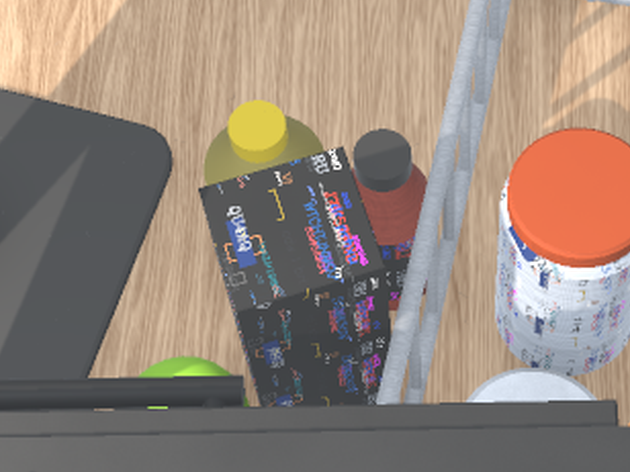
Say which is nearer to the lens: the spot at (133, 219) or the jar at (573, 250).
Of the spot at (133, 219) and the jar at (573, 250), nearest the camera position is the jar at (573, 250).
Say which is nearer to the lens: the box at (303, 280) or the spot at (393, 250).
Of the box at (303, 280) and the spot at (393, 250), nearest the camera position is the box at (303, 280).
Say which is nearer to the lens: the spot at (266, 135) or the spot at (197, 448).
Of the spot at (266, 135) and the spot at (197, 448), nearest the camera position is the spot at (197, 448).
Say which is nearer to the lens: the spot at (592, 99) or the spot at (342, 381).
Of the spot at (592, 99) and the spot at (342, 381), nearest the camera position is the spot at (342, 381).
Length of the straight line joining the spot at (592, 99) and the jar at (573, 250)?
The spot at (592, 99) and the jar at (573, 250) sit about 0.237 m from each other.
Say the depth of the spot at (473, 43).
The camera sees the spot at (473, 43) at a depth of 0.923 m.
Measure how far the spot at (473, 43) and the box at (303, 280) are from each other.
The Euclidean distance from the spot at (473, 43) to the box at (303, 280) measures 0.199 m.
